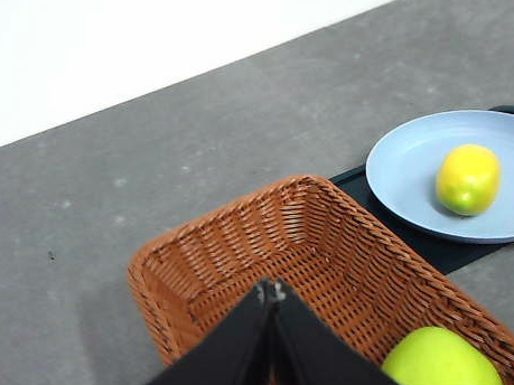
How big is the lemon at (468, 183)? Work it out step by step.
True size ≈ 6.5 cm
Edge pixels: (468, 144), (468, 215)
Size in pixels = 215 - 144 = 71 px
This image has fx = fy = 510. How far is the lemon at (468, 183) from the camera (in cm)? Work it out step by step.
Distance = focal length × true size / size in pixels = 510 × 6.5 / 71 = 46.7 cm
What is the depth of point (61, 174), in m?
0.598
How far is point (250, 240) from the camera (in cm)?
44.9
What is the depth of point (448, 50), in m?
0.643
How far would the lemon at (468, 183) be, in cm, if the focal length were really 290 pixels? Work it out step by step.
Distance = focal length × true size / size in pixels = 290 × 6.5 / 71 = 26.5 cm
